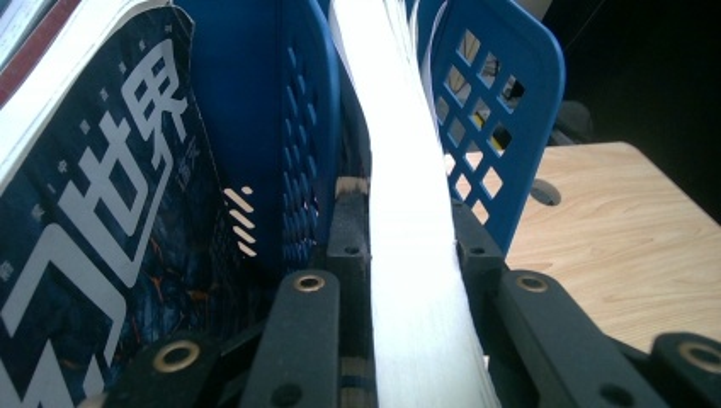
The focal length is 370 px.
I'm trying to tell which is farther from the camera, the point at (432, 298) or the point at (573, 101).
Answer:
the point at (573, 101)
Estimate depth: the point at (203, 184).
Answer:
18.0cm
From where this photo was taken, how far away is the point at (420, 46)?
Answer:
19.0cm
